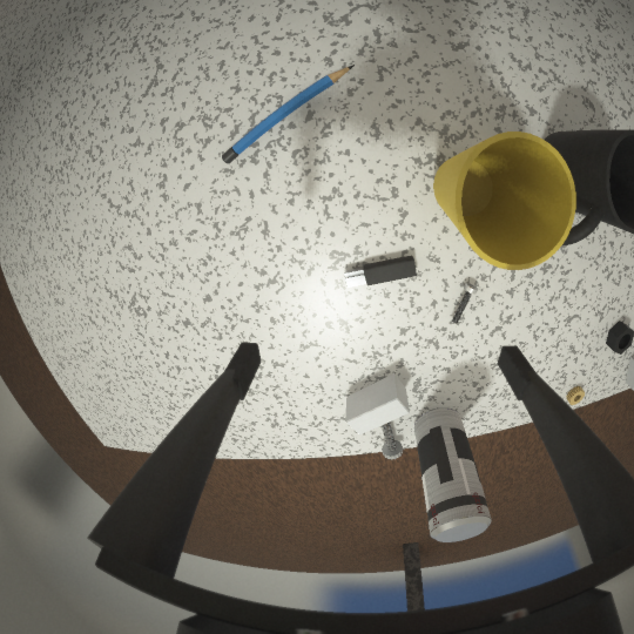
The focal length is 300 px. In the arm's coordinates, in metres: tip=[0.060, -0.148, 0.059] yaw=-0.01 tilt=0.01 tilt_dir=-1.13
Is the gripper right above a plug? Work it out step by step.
Plug: at (382, 271)
Going straight down, the gripper lands at: (374, 272)
Error right in the image: about 0.005 m
Error up in the image: about 0.000 m
Image right, in the arm's axes = (cos(yaw), sin(yaw)) = (cos(-0.01), sin(-0.01)) = (1.000, -0.010)
Image up, in the arm's axes = (-sin(yaw), cos(yaw)) = (0.010, 1.000)
Move = error right * image right + error up * image up = 0.005 * (1.000, -0.010) + 0.000 * (0.010, 1.000) = (0.005, 0.000) m
Target = tip + move = (0.060, -0.148) + (0.005, 0.000) = (0.065, -0.148) m
Length of the move = sqrt(0.005^2 + 0.000^2) = 0.005 m
Lined up (within 0.02 m)? 0.005 < 0.02, so yes
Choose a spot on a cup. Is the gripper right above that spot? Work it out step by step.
Cup: at (508, 199)
Going straight down, the gripper lands at: (374, 272)
Error right in the image: about 0.089 m
Error up in the image: about 0.064 m
Image right, in the arm's axes = (cos(yaw), sin(yaw)) = (cos(-0.01), sin(-0.01)) = (1.000, -0.010)
Image up, in the arm's axes = (-sin(yaw), cos(yaw)) = (0.010, 1.000)
Move = error right * image right + error up * image up = 0.089 * (1.000, -0.010) + 0.064 * (0.010, 1.000) = (0.090, 0.063) m
Target = tip + move = (0.060, -0.148) + (0.090, 0.063) = (0.150, -0.085) m
Length of the move = sqrt(0.090^2 + 0.063^2) = 0.110 m
Lined up (within 0.02 m)? 0.110 >= 0.02, so no
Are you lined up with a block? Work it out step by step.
Block: at (377, 404)
Going straight down, the gripper lands at: (374, 272)
Error right in the image: about 0.006 m
Error up in the image: about -0.114 m
Image right, in the arm's axes = (cos(yaw), sin(yaw)) = (cos(-0.01), sin(-0.01)) = (1.000, -0.010)
Image up, in the arm's axes = (-sin(yaw), cos(yaw)) = (0.010, 1.000)
Move = error right * image right + error up * image up = 0.006 * (1.000, -0.010) + (-0.114) * (0.010, 1.000) = (0.005, -0.114) m
Target = tip + move = (0.060, -0.148) + (0.005, -0.114) = (0.065, -0.262) m
Length of the move = sqrt(0.005^2 + (-0.114)^2) = 0.114 m
Lined up (within 0.02 m)? 0.114 >= 0.02, so no
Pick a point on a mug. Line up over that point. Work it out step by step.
Mug: at (626, 179)
Going straight down, the gripper lands at: (374, 272)
Error right in the image: about 0.186 m
Error up in the image: about 0.100 m
Image right, in the arm's axes = (cos(yaw), sin(yaw)) = (cos(-0.01), sin(-0.01)) = (1.000, -0.010)
Image up, in the arm's axes = (-sin(yaw), cos(yaw)) = (0.010, 1.000)
Move = error right * image right + error up * image up = 0.186 * (1.000, -0.010) + 0.100 * (0.010, 1.000) = (0.187, 0.098) m
Target = tip + move = (0.060, -0.148) + (0.187, 0.098) = (0.247, -0.050) m
Length of the move = sqrt(0.187^2 + 0.098^2) = 0.211 m
Lined up before moving (within 0.02 m)? 0.211 >= 0.02, so no
